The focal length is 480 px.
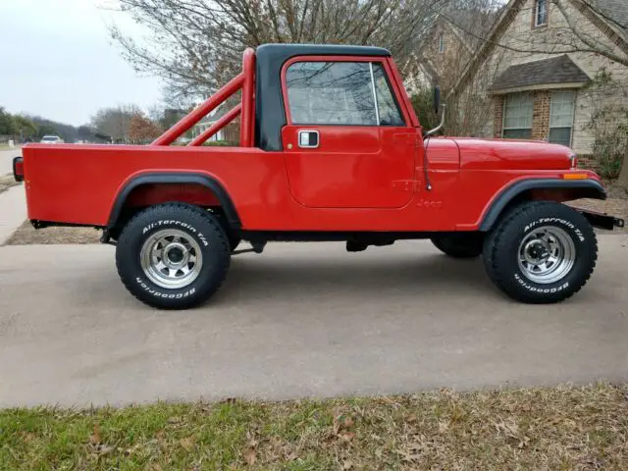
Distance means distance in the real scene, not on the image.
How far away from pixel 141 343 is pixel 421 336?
6.48 feet

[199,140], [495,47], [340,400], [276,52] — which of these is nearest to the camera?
[340,400]

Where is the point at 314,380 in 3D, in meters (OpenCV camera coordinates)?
(0.00, 0.85, 2.83)

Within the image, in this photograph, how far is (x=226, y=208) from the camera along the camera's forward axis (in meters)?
3.75

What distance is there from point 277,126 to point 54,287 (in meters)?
2.66

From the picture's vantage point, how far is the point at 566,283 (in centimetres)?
407

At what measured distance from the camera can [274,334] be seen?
350 cm

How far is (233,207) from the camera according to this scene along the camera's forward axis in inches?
149

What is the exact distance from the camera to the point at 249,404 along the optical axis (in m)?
2.54

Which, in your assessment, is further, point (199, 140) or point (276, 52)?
point (199, 140)

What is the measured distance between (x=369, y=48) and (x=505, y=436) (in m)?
2.87

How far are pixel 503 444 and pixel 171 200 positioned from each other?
304 centimetres

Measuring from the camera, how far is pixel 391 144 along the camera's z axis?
3766 mm

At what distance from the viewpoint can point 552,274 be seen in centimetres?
415

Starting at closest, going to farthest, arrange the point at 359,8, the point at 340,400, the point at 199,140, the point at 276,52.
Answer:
1. the point at 340,400
2. the point at 276,52
3. the point at 199,140
4. the point at 359,8

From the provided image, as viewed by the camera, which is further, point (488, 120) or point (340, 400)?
point (488, 120)

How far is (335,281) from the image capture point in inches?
188

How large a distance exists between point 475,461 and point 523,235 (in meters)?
2.34

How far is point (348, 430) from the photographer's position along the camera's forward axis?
7.68 ft

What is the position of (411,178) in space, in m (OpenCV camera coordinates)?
(0.78, -0.46, 3.83)

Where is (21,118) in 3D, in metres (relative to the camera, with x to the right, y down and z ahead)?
(-43.43, -17.39, 71.06)

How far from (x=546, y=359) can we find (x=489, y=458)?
119 cm
